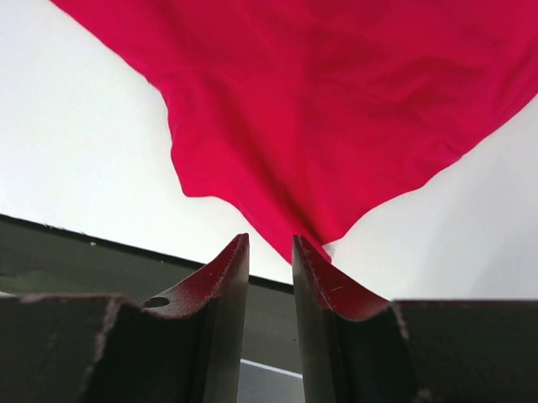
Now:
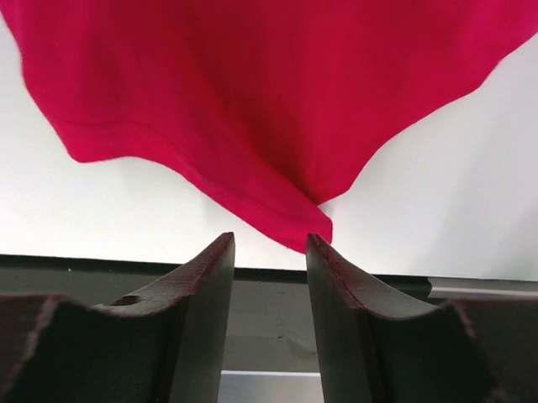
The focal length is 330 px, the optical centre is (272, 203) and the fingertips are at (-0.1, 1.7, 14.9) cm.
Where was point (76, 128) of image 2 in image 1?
[189, 180]
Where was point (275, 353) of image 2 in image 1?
[289, 354]
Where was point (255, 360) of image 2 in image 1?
[275, 360]
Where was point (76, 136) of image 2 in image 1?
[188, 183]
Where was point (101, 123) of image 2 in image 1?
[203, 179]
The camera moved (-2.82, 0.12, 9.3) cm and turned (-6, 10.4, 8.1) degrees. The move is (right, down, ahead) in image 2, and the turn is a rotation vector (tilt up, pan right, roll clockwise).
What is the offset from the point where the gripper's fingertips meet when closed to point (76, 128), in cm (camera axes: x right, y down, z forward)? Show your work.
Same point in image 1: (189, 180)
Lens distortion: small
Corrected for the turn = (189, 180) rotated by (6, -10.4, -8.1) degrees = (115, 160)
Disparity in x = 115 - 76 = 39 px
Pixels from centre = 115 - 272 = -157 px
Depth = (focal length * move right - pixels from centre * move ahead) / disparity = (330 * (-2.82) - (-157) * 9.3) / 39 = (-930.6 - (-1460.1)) / 39 = 529.5 / 39 = 13.6 cm
Right of the camera = (x - centre x) * depth / focal length = (76 - 272) * 13.6 / 330 = -8.1 cm
Down from the camera = (y - centre y) * depth / focal length = (128 - 203) * 13.6 / 330 = -3.1 cm
Offset = (right, down, depth) - fingertips = (-8.1, -3.1, 13.6) - (-0.1, 1.7, 14.9) = (-8.0, -4.8, -1.3) cm
Would closing now pinch that exact spot? no
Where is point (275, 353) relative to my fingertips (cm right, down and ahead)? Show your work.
Same point in image 1: (289, 354)
Lens distortion: small
Corrected for the turn = (289, 354) rotated by (6, -10.4, -8.1) degrees = (248, 315)
Disparity in y = 315 - 353 = -38 px
Pixels from centre = 315 - 203 = 112 px
Depth = (focal length * move down - pixels from centre * move ahead) / disparity = (330 * 0.12 - 112 * 9.3) / (-38) = (39.6 - 1041.6) / (-38) = -1002 / (-38) = 26.4 cm
Right of the camera = (x - centre x) * depth / focal length = (275 - 272) * 26.4 / 330 = 0.2 cm
Down from the camera = (y - centre y) * depth / focal length = (353 - 203) * 26.4 / 330 = 12.0 cm
Offset = (right, down, depth) - fingertips = (0.2, 12.0, 26.4) - (-0.1, 1.7, 14.9) = (0.3, 10.3, 11.5) cm
Would closing now pinch that exact spot? no
